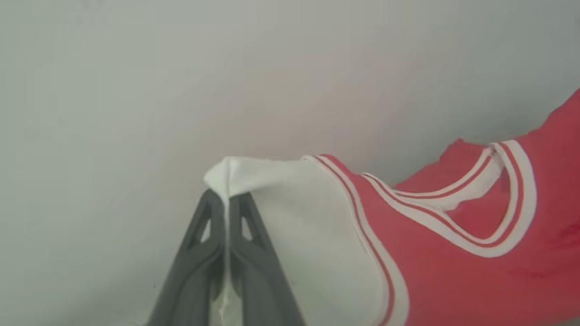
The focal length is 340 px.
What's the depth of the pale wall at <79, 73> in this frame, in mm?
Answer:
Its depth is about 295 millimeters.
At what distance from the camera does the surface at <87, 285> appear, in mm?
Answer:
About 415 millimeters from the camera.
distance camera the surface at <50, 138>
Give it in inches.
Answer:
Depth: 12.2 inches.
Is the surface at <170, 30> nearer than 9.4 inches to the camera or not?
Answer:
no
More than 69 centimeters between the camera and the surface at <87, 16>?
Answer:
no
